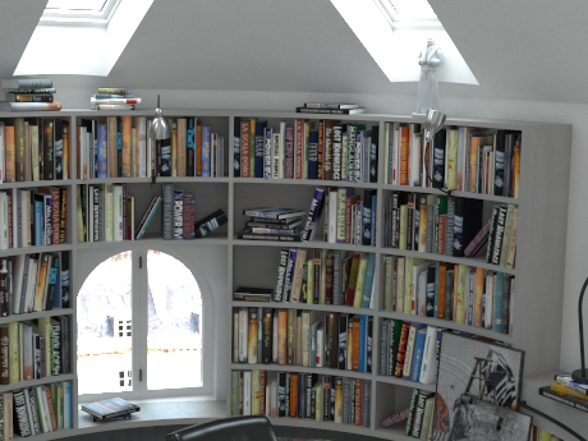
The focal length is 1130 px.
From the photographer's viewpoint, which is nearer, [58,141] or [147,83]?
[58,141]

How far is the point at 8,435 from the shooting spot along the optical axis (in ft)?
21.3

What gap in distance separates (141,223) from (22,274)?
77 centimetres

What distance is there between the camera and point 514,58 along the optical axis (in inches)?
233

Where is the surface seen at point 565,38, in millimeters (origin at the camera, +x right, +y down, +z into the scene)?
(1299, -868, 5404)

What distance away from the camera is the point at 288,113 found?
670 centimetres

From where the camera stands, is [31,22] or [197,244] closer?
[31,22]

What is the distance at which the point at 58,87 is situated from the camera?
265 inches

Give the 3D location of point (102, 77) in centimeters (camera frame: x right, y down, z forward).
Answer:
(-114, -85, 675)

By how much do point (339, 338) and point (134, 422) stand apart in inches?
52.9

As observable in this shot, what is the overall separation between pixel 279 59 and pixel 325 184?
2.59ft

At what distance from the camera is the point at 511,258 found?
6080 millimetres

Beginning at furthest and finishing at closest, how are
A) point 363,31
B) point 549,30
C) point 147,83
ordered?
point 147,83 > point 363,31 > point 549,30

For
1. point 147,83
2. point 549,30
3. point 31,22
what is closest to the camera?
point 549,30

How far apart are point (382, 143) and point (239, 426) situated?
2.05 meters

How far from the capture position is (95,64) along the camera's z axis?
6.71m

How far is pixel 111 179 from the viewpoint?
6626 mm

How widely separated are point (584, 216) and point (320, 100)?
183 centimetres

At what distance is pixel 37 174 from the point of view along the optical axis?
6.41 m

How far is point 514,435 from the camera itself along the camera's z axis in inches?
237

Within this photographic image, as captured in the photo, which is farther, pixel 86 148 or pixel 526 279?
pixel 86 148

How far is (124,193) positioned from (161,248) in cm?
62

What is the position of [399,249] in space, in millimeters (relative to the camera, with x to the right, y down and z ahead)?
(616, 171, 6610)
